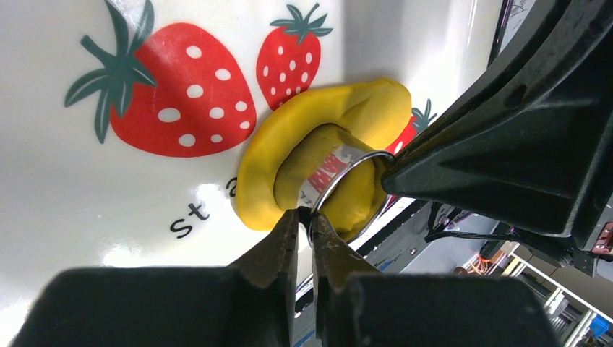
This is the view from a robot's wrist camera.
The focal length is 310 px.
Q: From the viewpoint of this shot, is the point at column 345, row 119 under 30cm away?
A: yes
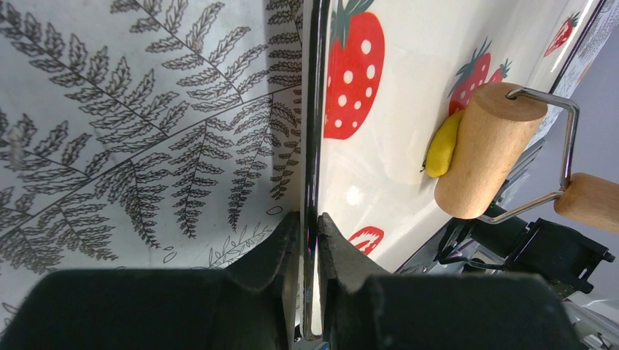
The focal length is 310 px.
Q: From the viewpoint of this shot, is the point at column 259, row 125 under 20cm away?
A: yes
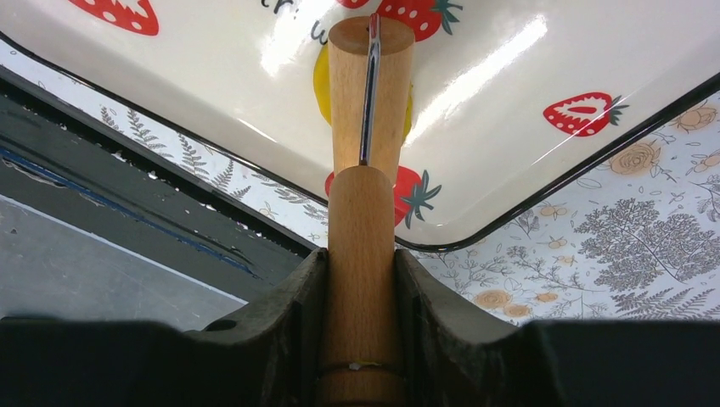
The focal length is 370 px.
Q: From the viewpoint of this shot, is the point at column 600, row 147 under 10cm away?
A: no
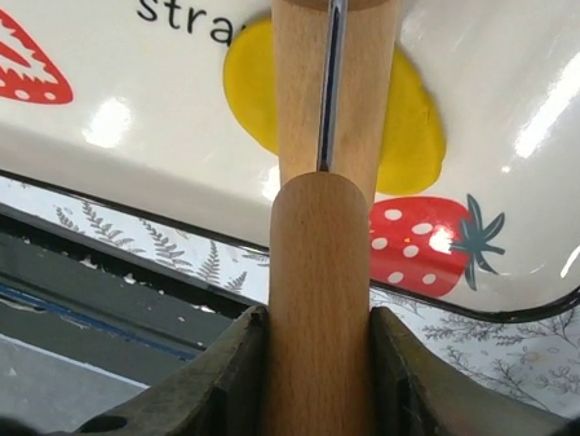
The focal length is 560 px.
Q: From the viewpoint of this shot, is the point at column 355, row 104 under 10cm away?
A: no
